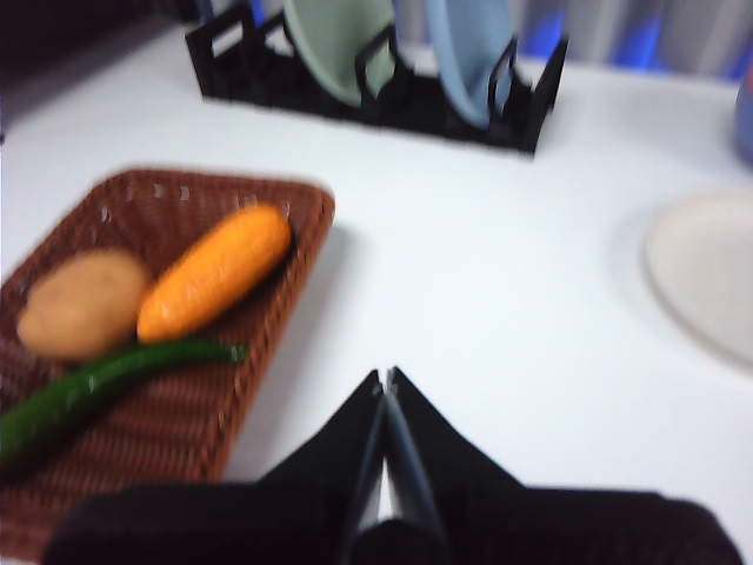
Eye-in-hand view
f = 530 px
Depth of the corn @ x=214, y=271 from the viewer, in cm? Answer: 34.2 centimetres
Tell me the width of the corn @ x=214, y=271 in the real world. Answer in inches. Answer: 1.8 inches
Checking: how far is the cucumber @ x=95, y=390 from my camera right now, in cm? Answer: 30.2 centimetres
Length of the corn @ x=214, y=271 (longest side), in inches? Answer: 5.1 inches
